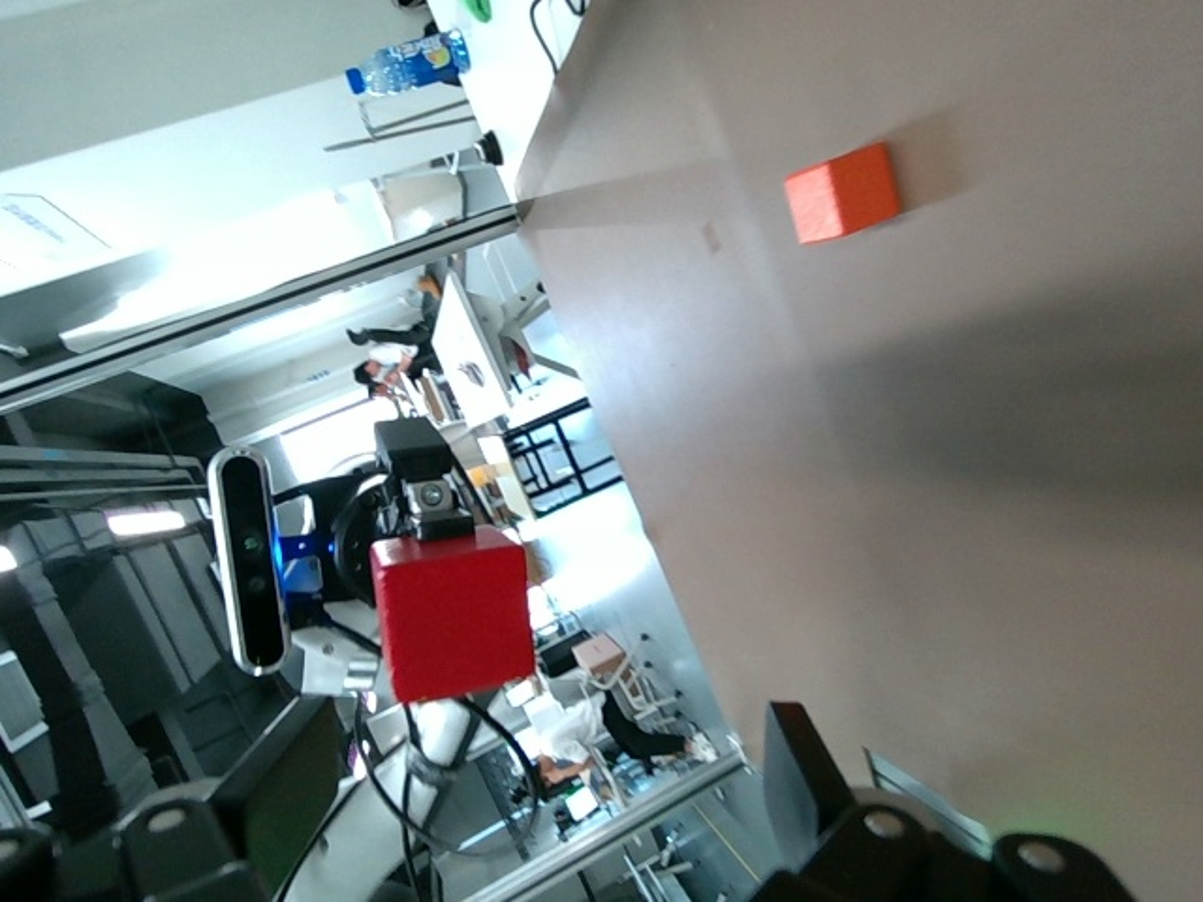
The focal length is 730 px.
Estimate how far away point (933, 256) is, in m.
0.48
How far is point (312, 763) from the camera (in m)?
0.14
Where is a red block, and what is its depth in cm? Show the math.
Pixel: (841, 196)
Opposite edges: (792, 212), (893, 178)
Size in pixels = sqrt((893 - 792)^2 + (212 - 178)^2) = 107 px
True size ≈ 6.9 cm
Distance = focal length * true size / size in pixels = 730 * 6.9 / 107 = 47.1 cm
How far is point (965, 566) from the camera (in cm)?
58.1
